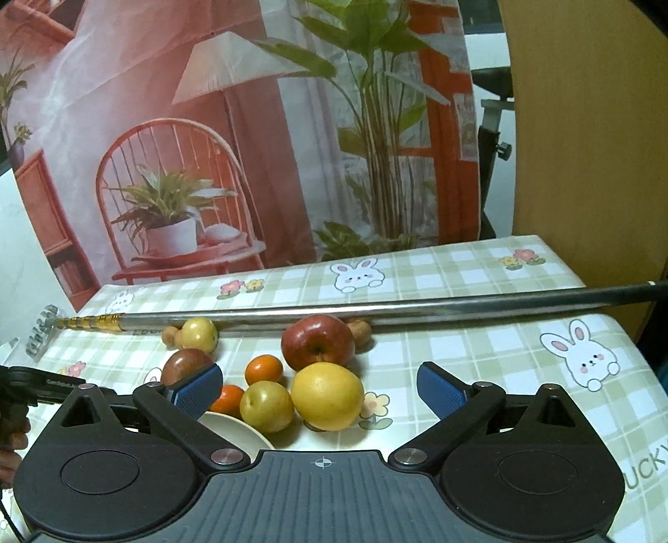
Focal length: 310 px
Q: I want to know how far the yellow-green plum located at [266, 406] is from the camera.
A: 24.7 centimeters
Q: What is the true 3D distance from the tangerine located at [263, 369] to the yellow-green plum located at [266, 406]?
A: 5.4 centimeters
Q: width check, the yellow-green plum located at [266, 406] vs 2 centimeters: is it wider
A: yep
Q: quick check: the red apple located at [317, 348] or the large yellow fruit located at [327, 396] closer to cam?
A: the large yellow fruit
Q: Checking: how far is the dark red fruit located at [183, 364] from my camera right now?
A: 27.8 centimeters
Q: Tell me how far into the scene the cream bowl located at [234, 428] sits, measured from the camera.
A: 24.9 centimeters
